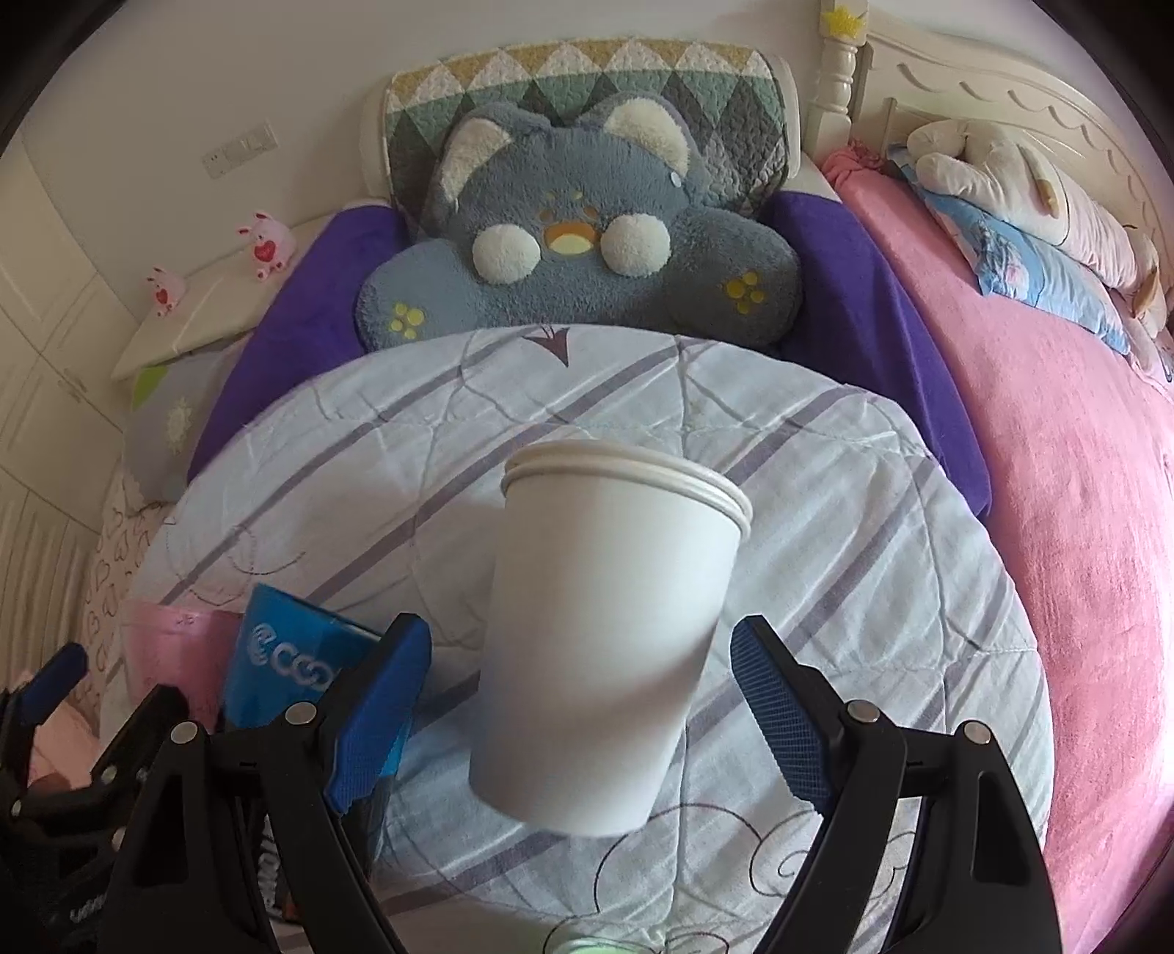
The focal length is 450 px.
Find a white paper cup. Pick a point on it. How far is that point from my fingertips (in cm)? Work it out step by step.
Where the fingertips would meet: at (582, 628), depth ≈ 12.9 cm
White paper cup: at (617, 548), depth ≈ 9.9 cm
Forward = object depth - fingertip depth = 9.9 - 12.9 = -3.0 cm
Right of the fingertips ≈ 0.7 cm
Down from the fingertips ≈ -2.7 cm
Distance = sqrt(forward^2 + right^2 + down^2) = sqrt((-3.0)^2 + 0.7^2 + (-2.7)^2) = 4.1 cm
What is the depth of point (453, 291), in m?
0.572
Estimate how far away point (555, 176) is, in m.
0.486
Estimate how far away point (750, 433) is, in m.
0.178
